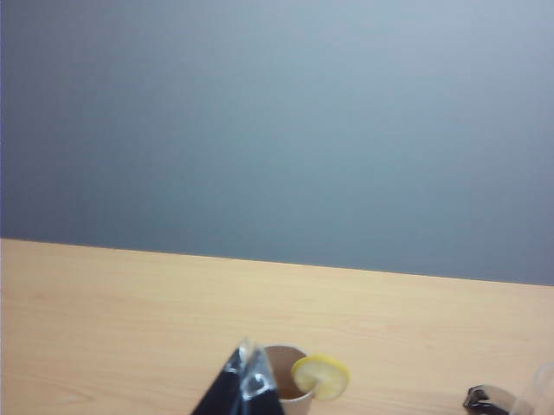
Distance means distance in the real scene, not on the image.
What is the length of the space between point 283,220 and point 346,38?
1.279 ft

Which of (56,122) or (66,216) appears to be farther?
(66,216)

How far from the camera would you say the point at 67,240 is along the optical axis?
93.9 centimetres

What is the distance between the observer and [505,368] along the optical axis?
1.796 ft

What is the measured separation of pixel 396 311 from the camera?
0.666m

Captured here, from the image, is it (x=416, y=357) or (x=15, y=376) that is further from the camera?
(x=416, y=357)

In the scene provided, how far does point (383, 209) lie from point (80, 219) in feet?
2.278

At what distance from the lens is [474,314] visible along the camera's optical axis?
2.209ft

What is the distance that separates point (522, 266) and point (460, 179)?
0.251 metres

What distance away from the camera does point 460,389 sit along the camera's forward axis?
1.657 ft

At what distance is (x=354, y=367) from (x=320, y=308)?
14.2 cm

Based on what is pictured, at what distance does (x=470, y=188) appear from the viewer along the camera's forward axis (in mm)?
822

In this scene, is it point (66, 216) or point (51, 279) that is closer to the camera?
point (51, 279)

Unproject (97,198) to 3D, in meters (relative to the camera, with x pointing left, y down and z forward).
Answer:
(0.425, -0.023, 0.897)

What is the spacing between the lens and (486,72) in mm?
738

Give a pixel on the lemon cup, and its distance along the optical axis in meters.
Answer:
(290,385), 0.414 meters

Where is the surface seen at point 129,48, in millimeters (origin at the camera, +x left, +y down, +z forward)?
(303, -313, 773)

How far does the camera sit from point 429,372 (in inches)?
20.90
